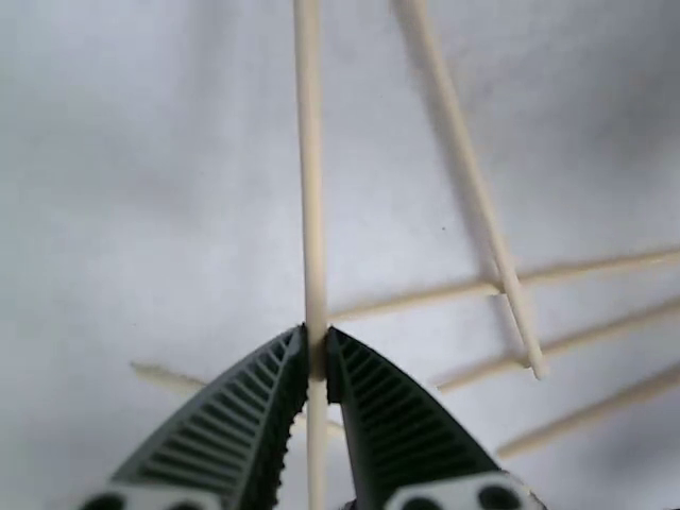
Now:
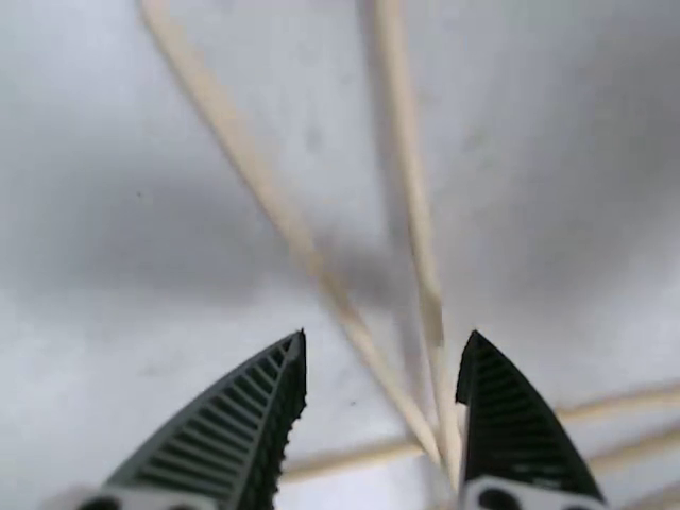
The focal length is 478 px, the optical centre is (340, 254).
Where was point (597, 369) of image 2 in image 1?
[649, 231]
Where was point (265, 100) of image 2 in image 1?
out of view
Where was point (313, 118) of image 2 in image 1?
out of view
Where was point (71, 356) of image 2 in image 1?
[184, 171]
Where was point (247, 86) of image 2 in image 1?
out of view
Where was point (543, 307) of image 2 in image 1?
[615, 160]
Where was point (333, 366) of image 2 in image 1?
[421, 205]
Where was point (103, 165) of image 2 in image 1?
out of view
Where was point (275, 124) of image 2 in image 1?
out of view
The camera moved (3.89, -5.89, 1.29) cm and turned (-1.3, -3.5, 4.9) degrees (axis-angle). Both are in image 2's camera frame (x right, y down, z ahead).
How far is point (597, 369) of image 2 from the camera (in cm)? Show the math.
Same point in image 1: (649, 231)
Lens distortion: small
Corrected for the turn = (649, 231) rotated by (1.3, 3.5, -4.9) degrees = (689, 190)
Disparity in y = 190 - 369 = -179 px
Pixels from centre = 190 - 254 = -64 px
Depth = (focal length * move down - pixels from centre * move ahead) / disparity = (478 * (-5.89) - (-64) * 1.29) / (-179) = (-2815.42 - (-82.56)) / (-179) = -2732.86 / (-179) = 15.3 cm
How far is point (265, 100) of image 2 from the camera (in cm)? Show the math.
Same point in image 1: out of view, so can't triangulate
Depth ≈ 11.3 cm
